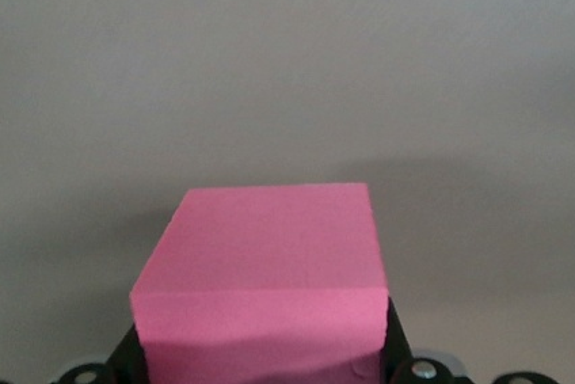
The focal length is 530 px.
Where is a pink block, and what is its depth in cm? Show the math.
Position in the image: (258, 296)
Edge pixels: (134, 316), (385, 316)
Span in pixels = 385 − 134 = 251 px
True span ≈ 5.7 cm
Depth = focal length × true span ÷ span in pixels = 530 × 5.7 ÷ 251 = 12.0 cm
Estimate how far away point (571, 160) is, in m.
0.25
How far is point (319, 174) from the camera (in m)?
0.26
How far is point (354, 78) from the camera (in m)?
0.26
